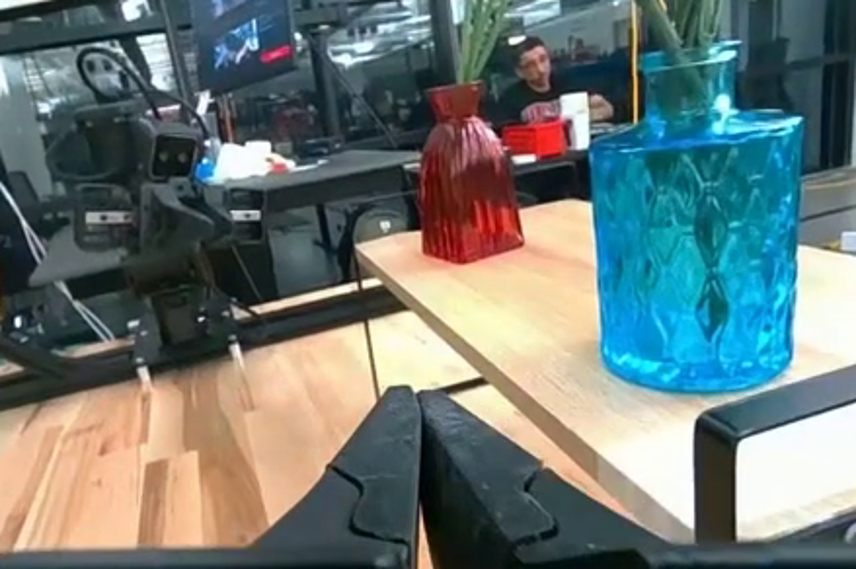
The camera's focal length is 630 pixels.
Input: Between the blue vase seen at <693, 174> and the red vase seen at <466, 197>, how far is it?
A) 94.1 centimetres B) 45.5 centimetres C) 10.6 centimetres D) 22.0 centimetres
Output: D)
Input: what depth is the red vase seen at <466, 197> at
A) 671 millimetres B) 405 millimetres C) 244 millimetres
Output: B)
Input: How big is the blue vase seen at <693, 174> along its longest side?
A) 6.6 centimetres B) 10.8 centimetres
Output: B)
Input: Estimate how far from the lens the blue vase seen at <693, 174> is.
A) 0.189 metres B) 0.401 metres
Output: A)
